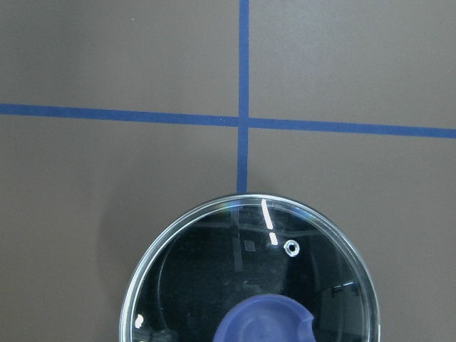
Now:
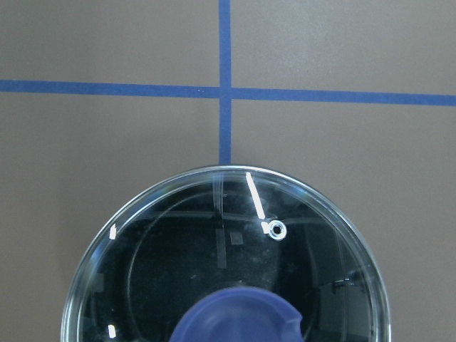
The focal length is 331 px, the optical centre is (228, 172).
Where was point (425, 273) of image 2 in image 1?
[410, 282]
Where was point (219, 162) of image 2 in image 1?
[237, 183]
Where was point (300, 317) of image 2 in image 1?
[312, 317]
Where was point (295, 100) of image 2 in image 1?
[303, 130]
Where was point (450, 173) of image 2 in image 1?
[435, 196]
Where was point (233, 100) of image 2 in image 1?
[250, 129]
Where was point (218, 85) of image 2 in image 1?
[237, 115]
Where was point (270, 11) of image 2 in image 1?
[283, 51]
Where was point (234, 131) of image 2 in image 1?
[250, 155]
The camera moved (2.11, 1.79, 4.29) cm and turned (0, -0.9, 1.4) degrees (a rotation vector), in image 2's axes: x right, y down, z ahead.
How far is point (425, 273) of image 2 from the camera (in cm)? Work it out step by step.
Same point in image 1: (410, 282)
Lens distortion: small
With the camera's turn undone = (410, 282) rotated by (0, 0.9, -1.4) degrees = (419, 278)
Shift in x = 419 - 425 = -6 px, too small to triangulate
Depth by eye ≈ 27.9 cm
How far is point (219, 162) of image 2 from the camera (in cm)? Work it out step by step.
Same point in image 1: (237, 183)
Lens distortion: small
With the camera's turn undone = (237, 183) rotated by (0, 0.9, -1.4) degrees = (242, 183)
Shift in x = 242 - 219 = 23 px
Pixels from centre = 242 - 228 = 14 px
Depth = (focal length × move right - pixels from centre × move ahead) / shift = (331 × 2.11 - 14 × 4.29) / 23 = (698.41 - 60.06) / 23 = 638.35 / 23 = 27.8 cm
